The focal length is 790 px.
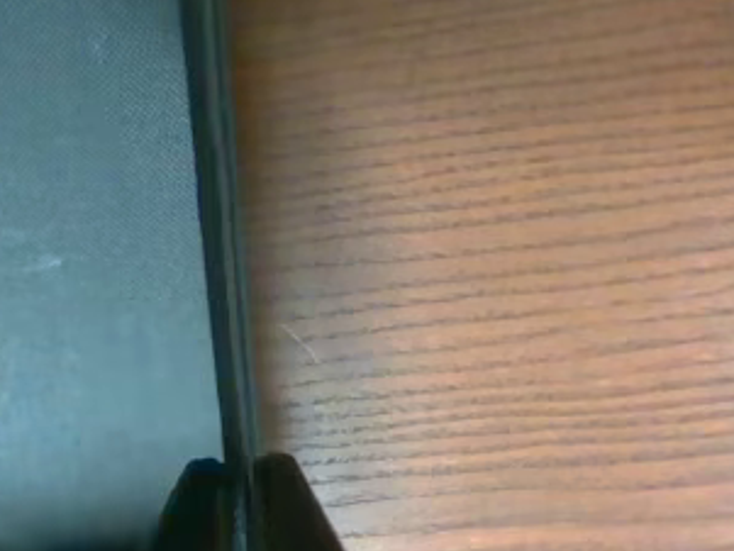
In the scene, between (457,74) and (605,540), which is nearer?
(457,74)

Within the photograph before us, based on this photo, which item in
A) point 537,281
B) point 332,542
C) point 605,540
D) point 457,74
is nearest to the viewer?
point 332,542

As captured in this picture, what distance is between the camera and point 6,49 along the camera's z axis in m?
0.134

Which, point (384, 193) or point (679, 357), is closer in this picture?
point (384, 193)

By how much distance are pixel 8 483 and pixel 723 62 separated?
171 millimetres

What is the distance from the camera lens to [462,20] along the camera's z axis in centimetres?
15.1

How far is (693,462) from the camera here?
19.9 cm

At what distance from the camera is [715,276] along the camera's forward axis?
0.597 feet

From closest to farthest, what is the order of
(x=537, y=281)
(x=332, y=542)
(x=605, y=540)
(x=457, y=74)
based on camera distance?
1. (x=332, y=542)
2. (x=457, y=74)
3. (x=537, y=281)
4. (x=605, y=540)

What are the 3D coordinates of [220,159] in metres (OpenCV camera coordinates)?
(-0.028, -0.022, 0.149)

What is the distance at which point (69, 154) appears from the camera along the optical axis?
143 millimetres

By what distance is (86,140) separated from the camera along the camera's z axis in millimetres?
143

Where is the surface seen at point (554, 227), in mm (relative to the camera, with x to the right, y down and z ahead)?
(37, -10, 171)

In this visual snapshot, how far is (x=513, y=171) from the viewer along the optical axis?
0.164 meters

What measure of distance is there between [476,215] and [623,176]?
0.099 ft

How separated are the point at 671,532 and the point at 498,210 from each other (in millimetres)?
95

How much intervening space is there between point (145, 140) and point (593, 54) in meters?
0.087

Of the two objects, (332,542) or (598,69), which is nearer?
(332,542)

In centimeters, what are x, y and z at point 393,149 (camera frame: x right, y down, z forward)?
(0.5, -2.5, 15.7)

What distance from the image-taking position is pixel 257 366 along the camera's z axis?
169 mm

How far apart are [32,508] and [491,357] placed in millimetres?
107

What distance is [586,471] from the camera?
19.5 centimetres

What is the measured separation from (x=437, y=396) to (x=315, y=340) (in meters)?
0.031
